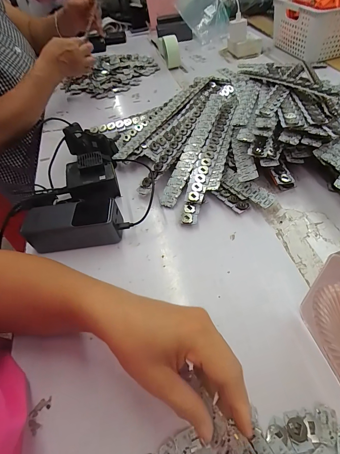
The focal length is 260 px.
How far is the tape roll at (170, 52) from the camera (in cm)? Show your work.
Opposite edges: (168, 35), (173, 69)
True size: about 10.6 cm
Size in pixels = sqrt((173 - 168)^2 + (69 - 35)^2) = 34 px
Depth = focal length * true size / size in pixels = 260 * 10.6 / 34 = 81.1 cm
